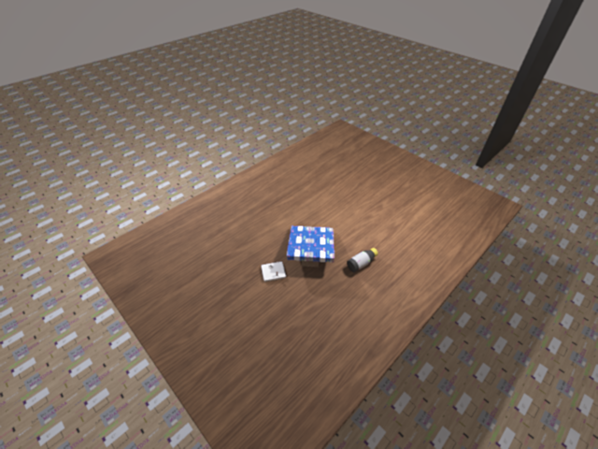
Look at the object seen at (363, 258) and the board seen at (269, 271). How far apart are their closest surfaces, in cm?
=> 21.4 cm.
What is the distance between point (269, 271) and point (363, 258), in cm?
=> 31.8 cm.
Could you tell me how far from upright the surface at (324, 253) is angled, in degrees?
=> 75°.
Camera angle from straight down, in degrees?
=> 44°.
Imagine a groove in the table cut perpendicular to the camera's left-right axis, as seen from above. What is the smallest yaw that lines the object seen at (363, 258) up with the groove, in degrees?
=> 55°.
